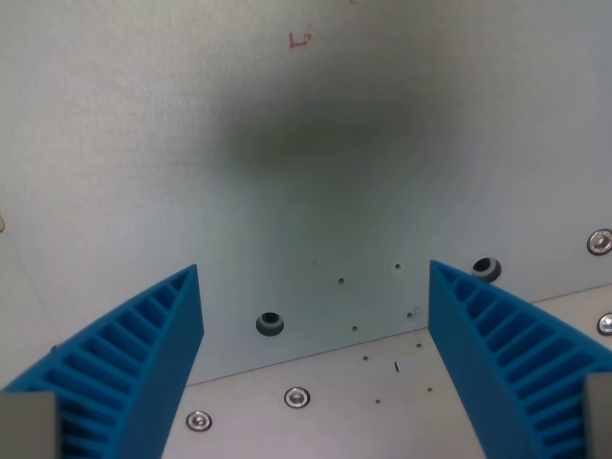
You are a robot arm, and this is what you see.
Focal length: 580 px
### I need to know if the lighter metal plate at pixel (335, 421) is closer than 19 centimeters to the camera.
no

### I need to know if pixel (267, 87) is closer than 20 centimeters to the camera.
no

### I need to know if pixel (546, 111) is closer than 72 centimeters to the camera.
yes

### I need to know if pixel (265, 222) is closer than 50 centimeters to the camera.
yes

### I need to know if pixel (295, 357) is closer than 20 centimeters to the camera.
no

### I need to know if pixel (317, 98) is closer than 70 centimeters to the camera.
yes

